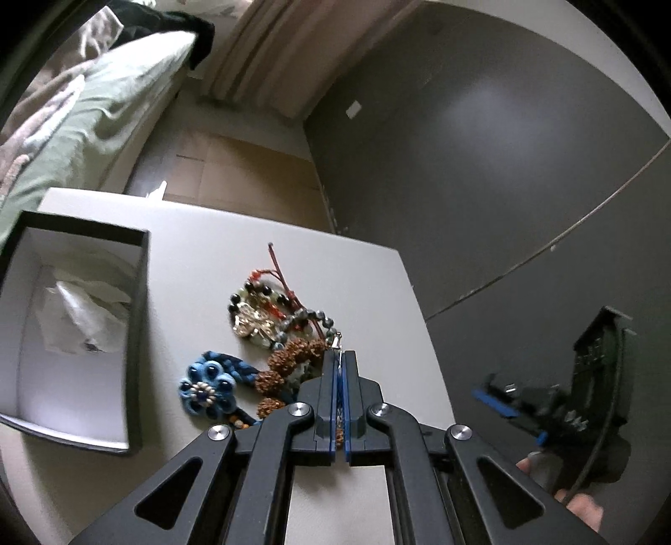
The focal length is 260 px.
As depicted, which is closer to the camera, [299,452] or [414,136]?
[299,452]

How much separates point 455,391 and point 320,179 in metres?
1.06

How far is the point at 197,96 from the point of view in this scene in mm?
947

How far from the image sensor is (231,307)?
0.584ft

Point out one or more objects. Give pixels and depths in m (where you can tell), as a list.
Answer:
- blue braided flower bracelet (208, 388)
- dark grey wall (482, 168): 0.563 m
- open black box (139, 294)
- brown rudraksha bead bracelet (289, 361)
- small silver clasp (336, 340)
- white table (210, 260): 0.190 m

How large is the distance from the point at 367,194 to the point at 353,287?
738 millimetres

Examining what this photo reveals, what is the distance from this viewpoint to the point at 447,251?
65.3 centimetres

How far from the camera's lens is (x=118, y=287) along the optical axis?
0.12 m

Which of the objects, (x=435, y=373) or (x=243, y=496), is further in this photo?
(x=435, y=373)

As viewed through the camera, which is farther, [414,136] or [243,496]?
[414,136]

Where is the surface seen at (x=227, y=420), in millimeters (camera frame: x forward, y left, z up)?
(136, 68, -80)

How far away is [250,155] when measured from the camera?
970 millimetres

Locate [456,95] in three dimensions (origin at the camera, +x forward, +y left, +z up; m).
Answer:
(0.601, -0.390, 0.645)

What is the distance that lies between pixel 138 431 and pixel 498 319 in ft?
2.15

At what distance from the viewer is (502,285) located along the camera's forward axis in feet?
1.73

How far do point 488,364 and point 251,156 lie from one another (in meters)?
1.16

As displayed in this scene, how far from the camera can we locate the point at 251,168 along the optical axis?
3.078ft

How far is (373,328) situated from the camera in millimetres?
262
